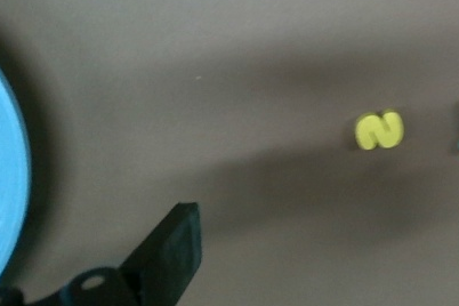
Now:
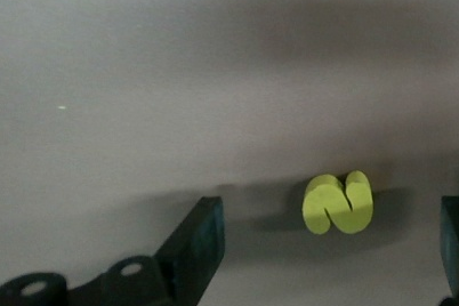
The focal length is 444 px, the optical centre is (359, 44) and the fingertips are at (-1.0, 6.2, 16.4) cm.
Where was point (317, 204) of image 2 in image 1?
[366, 129]
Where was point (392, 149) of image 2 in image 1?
[410, 91]
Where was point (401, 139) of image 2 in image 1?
[416, 84]
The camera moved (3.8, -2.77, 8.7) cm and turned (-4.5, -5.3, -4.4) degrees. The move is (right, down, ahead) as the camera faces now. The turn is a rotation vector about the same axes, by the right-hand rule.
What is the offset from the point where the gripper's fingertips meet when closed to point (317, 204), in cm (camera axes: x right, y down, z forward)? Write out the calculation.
Match in image 1: (366, 129)
Lens distortion: small
Corrected for the turn = (366, 129) rotated by (4.5, 5.3, 4.4) degrees = (402, 96)
Disparity in y = 96 - 204 = -108 px
Pixels from centre = 96 - 44 = 52 px
Depth = (focal length * move down - pixels from centre * move ahead) / disparity = (444 * (-2.77) - 52 * 8.7) / (-108) = (-1229.88 - 452.4) / (-108) = -1682.28 / (-108) = 15.6 cm
Right of the camera = (x - centre x) * depth / focal length = (317 - 359) * 15.6 / 444 = -1.5 cm
Down from the camera = (y - centre y) * depth / focal length = (204 - 44) * 15.6 / 444 = 5.6 cm
From the fingertips = (right, down, depth) - fingertips = (-1.5, 5.6, 15.6) - (-1.0, 6.2, 16.4) = (-0.5, -0.6, -0.8) cm
If I closed now, would that point be between the fingertips? yes
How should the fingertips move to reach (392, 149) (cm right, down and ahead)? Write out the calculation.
Match in image 1: (410, 91)
Lens distortion: small
Corrected for the turn = (410, 91) rotated by (4.5, 5.3, 4.4) degrees = (449, 62)
Disparity in y = 62 - 149 = -87 px
Pixels from centre = 62 - 44 = 18 px
Depth = (focal length * move down - pixels from centre * move ahead) / disparity = (444 * (-2.77) - 18 * 8.7) / (-87) = (-1229.88 - 156.6) / (-87) = -1386.48 / (-87) = 15.9 cm
Right of the camera = (x - centre x) * depth / focal length = (392 - 359) * 15.9 / 444 = 1.2 cm
Down from the camera = (y - centre y) * depth / focal length = (149 - 44) * 15.9 / 444 = 3.8 cm
From the fingertips = (right, down, depth) - fingertips = (1.2, 3.8, 15.9) - (-1.0, 6.2, 16.4) = (2.2, -2.4, -0.5) cm
If I closed now, would that point be between the fingertips? no
